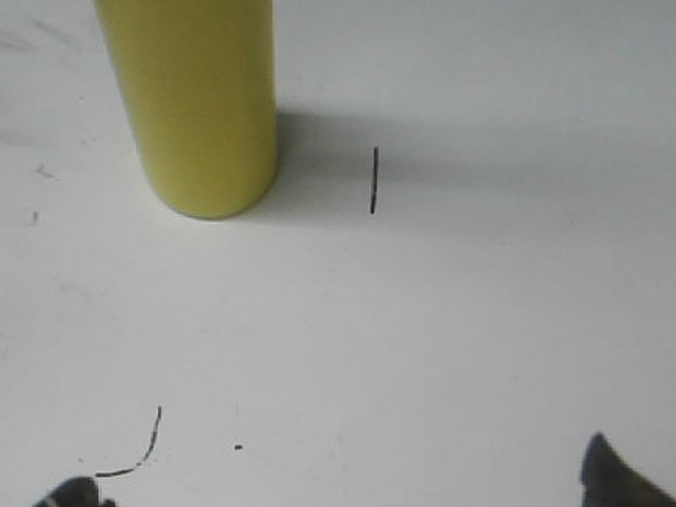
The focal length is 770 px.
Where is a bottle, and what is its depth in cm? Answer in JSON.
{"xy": [188, 25], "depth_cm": 24.7}
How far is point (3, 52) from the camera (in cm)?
39.3
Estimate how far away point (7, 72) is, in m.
0.39
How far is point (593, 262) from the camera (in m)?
0.36
